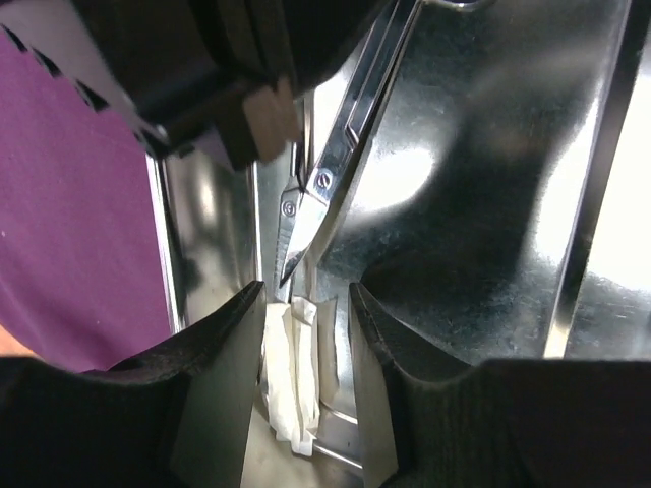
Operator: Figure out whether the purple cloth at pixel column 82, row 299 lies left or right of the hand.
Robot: left
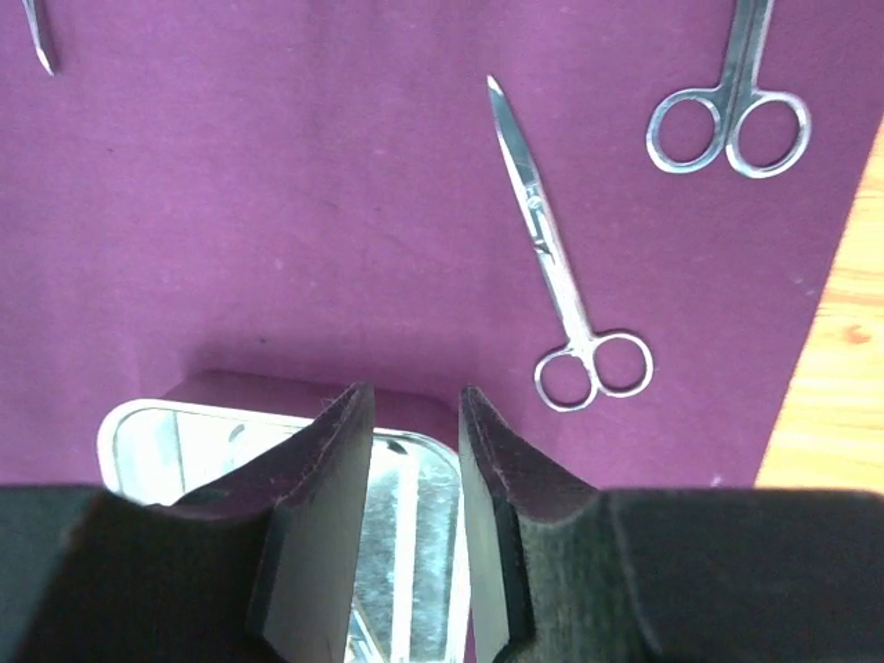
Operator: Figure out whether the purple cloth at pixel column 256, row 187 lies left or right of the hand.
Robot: left
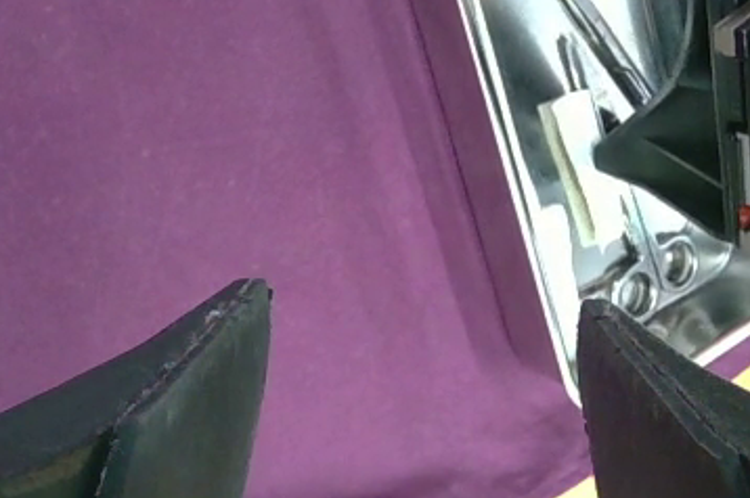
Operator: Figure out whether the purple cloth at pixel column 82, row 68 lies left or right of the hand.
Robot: left
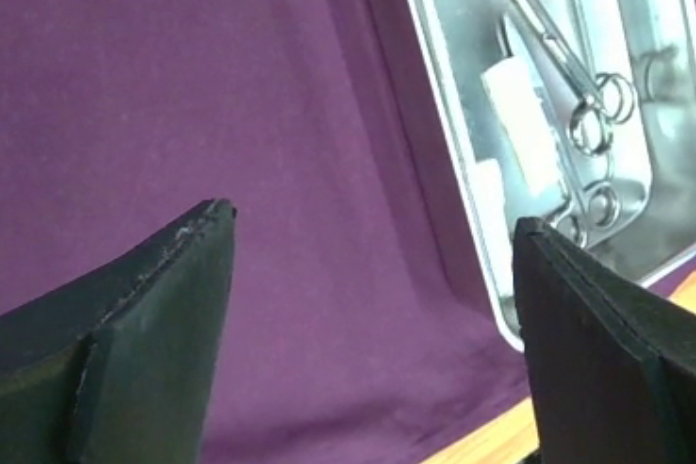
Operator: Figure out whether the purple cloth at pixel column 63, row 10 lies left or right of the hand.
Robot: left
